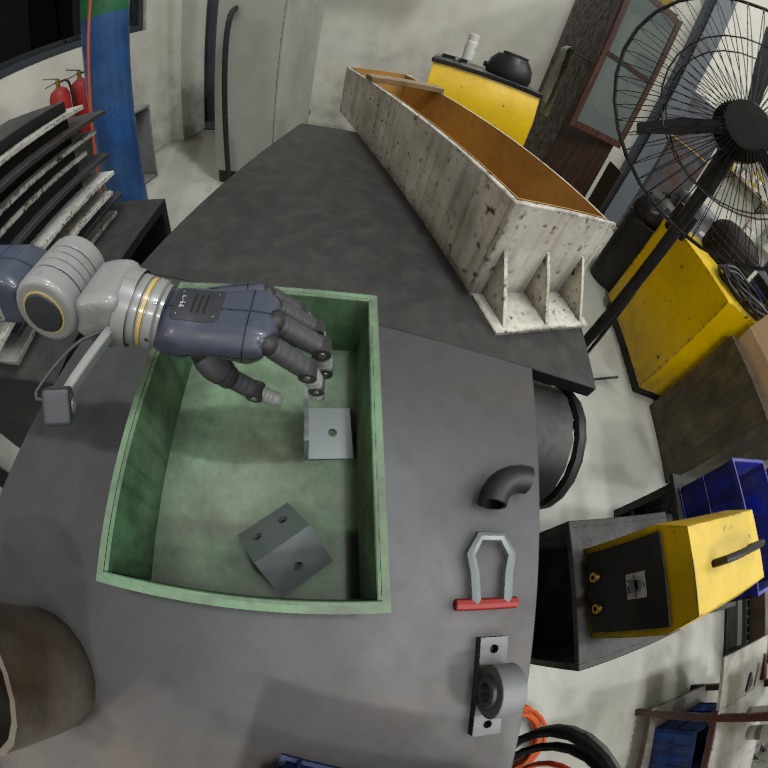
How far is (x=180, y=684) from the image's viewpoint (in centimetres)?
25.0

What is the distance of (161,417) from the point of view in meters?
0.364

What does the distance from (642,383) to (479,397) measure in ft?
5.522

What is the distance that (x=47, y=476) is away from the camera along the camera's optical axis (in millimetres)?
326

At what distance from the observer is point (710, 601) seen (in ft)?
1.295

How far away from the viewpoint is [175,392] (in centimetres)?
40.6

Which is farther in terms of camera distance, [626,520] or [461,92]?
[461,92]

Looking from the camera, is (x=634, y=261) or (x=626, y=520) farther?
(x=634, y=261)

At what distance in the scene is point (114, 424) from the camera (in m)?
0.393

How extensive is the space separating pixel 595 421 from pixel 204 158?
328.7cm

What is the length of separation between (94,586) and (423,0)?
391.8cm

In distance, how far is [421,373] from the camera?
1.775 feet

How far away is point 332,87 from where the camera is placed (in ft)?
8.753

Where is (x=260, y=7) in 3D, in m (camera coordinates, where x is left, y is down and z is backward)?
(0.663, -2.020, -1.101)

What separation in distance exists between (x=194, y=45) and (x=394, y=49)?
179.4 cm

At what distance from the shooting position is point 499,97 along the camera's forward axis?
4.278 feet

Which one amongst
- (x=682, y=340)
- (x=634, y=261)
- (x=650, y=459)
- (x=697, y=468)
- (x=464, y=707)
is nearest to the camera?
(x=464, y=707)

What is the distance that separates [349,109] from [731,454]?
226.8 cm

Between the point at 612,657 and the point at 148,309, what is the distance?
112.7 cm

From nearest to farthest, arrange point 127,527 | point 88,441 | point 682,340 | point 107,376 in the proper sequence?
1. point 127,527
2. point 88,441
3. point 107,376
4. point 682,340

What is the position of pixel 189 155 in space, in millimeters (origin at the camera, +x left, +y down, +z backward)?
(1628, -1913, -2307)

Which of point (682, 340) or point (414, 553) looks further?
point (682, 340)

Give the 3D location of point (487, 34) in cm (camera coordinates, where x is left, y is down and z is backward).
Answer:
(-90.4, -305.2, -201.9)
